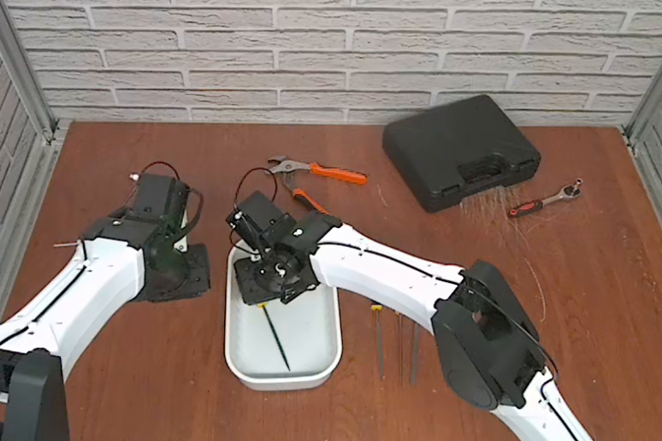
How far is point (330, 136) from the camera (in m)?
1.222
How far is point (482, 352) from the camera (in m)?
0.600
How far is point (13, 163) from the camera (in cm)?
115.8
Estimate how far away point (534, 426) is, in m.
0.625
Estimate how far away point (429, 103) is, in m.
1.235
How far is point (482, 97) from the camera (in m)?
1.210
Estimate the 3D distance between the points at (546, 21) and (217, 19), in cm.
57.8
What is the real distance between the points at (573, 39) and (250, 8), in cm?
58.4
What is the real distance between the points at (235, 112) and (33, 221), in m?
0.429
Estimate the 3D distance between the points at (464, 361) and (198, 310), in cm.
50.1
